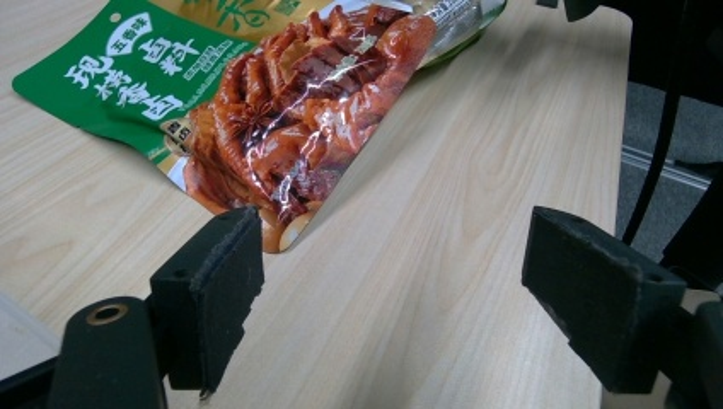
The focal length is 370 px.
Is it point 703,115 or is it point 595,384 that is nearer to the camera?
point 595,384

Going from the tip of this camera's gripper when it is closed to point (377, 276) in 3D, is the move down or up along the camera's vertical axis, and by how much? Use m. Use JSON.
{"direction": "down", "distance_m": 0.026}

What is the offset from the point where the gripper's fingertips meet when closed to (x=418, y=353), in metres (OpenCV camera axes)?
(0.014, 0.054, 0.039)

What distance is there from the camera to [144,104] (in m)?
0.219

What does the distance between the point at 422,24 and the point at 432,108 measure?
5.4 centimetres

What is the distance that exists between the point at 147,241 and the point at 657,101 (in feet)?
5.447

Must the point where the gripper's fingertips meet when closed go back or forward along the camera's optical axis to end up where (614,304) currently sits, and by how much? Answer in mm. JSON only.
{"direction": "back", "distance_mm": 43}

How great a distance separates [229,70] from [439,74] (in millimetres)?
152

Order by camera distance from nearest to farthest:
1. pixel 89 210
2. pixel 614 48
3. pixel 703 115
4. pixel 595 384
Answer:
pixel 595 384 → pixel 89 210 → pixel 614 48 → pixel 703 115

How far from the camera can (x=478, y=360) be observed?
0.152 metres

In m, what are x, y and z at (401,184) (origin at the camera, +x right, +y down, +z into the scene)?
(0.022, -0.011, 0.210)

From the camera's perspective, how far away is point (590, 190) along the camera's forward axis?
0.706 feet

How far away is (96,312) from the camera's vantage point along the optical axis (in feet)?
0.207

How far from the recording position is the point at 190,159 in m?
0.200

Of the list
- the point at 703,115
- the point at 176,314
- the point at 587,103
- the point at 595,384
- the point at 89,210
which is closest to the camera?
the point at 176,314

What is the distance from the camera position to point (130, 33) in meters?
0.256

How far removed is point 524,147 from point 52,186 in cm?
27.3

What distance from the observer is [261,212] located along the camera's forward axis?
7.37 inches

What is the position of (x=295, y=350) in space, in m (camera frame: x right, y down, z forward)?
(-0.027, 0.059, 0.151)

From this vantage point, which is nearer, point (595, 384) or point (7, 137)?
point (595, 384)

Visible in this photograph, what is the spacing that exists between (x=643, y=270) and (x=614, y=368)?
21 millimetres

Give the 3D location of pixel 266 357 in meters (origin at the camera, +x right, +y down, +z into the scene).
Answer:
(-0.038, 0.061, 0.148)

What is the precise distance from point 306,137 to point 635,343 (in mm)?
164

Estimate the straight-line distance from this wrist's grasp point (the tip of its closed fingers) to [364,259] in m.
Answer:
0.068

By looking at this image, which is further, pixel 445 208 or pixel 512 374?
pixel 445 208

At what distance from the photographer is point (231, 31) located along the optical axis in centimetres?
24.1

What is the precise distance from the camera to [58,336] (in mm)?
148
